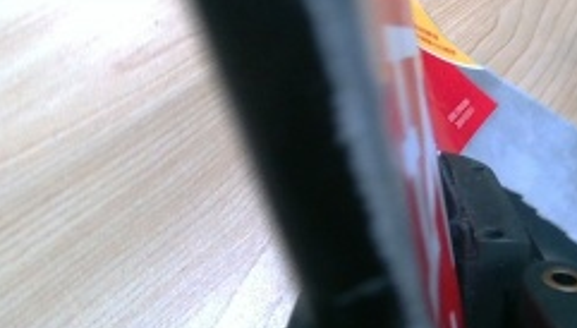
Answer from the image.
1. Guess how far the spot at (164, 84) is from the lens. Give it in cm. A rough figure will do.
Close to 21 centimetres.
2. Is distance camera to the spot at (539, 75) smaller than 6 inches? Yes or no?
no
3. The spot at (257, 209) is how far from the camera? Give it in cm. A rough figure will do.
Depth: 18 centimetres.
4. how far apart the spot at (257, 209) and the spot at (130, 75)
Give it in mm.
Estimated: 76 millimetres.
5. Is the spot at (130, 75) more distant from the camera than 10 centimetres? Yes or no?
yes
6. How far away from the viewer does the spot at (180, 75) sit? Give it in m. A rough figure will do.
Approximately 0.21 metres.
